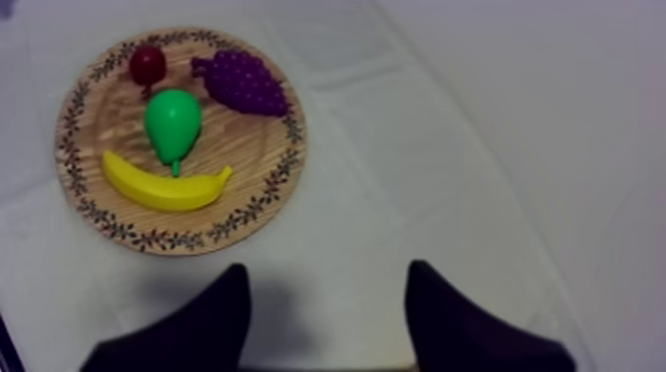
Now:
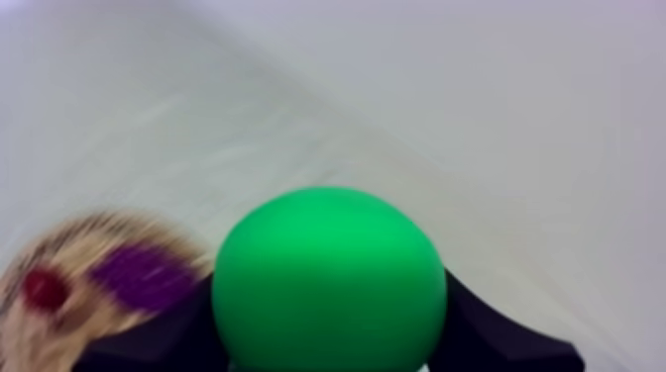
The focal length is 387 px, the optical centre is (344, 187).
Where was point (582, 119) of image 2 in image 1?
[588, 80]
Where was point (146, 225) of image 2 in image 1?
[244, 49]
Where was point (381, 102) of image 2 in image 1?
[444, 30]
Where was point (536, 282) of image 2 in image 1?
[523, 210]
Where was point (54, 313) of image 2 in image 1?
[142, 87]
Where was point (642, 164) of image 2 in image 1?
[627, 128]
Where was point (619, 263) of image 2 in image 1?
[594, 210]
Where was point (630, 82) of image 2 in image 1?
[630, 63]
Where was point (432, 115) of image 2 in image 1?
[480, 49]
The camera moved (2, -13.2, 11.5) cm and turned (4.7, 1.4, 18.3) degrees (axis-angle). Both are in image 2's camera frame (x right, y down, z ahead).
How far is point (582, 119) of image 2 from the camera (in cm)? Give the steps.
Same point in image 1: (588, 80)
Lens distortion: too large to triangulate
Depth by eye ≈ 32.9 cm
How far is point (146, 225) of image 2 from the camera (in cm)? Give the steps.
Same point in image 1: (244, 49)
Lens distortion: too large to triangulate
Depth by eye ≈ 36.9 cm
